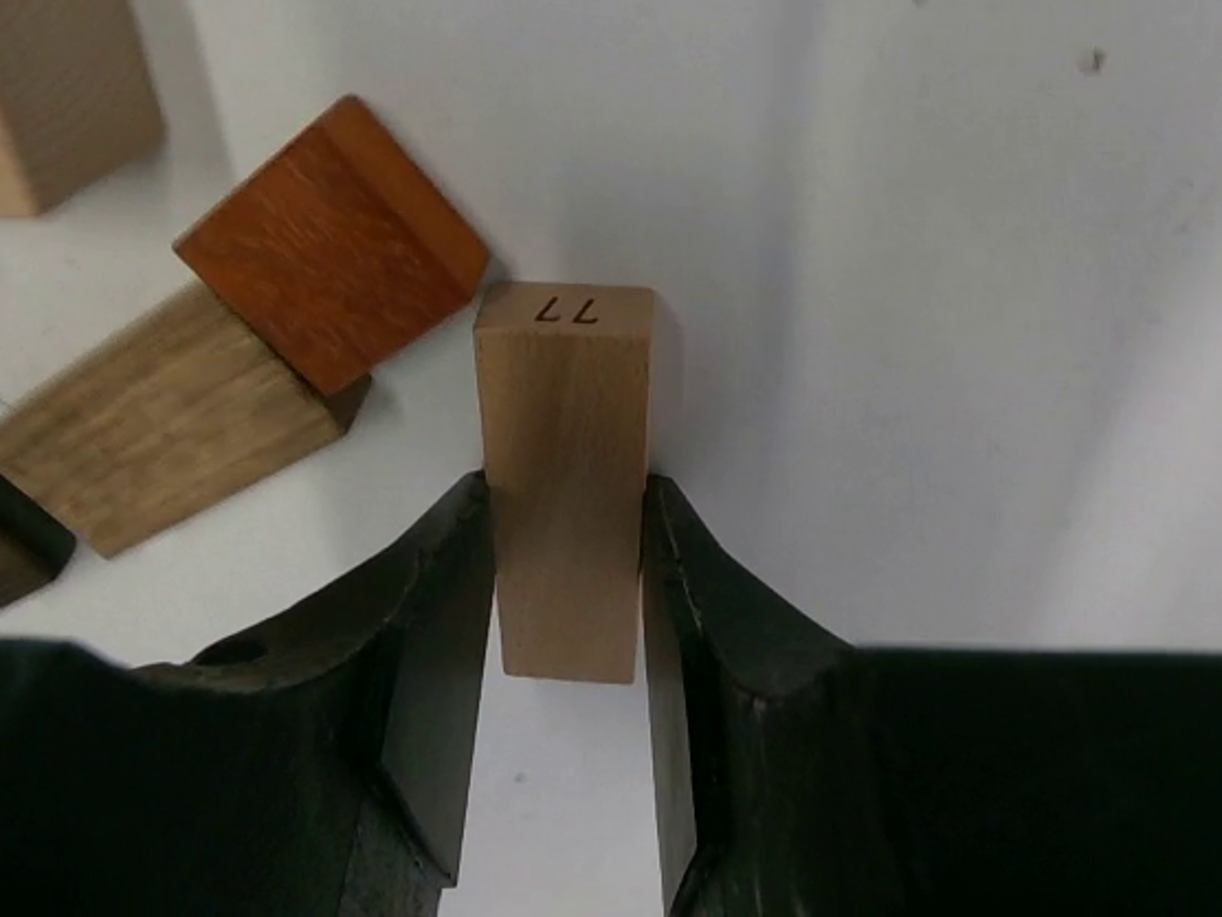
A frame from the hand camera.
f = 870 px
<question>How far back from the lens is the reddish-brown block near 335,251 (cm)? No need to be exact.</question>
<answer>About 11cm.</answer>
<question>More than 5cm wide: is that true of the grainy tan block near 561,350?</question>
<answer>No.</answer>
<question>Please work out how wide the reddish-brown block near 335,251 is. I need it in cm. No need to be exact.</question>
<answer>About 3cm.</answer>
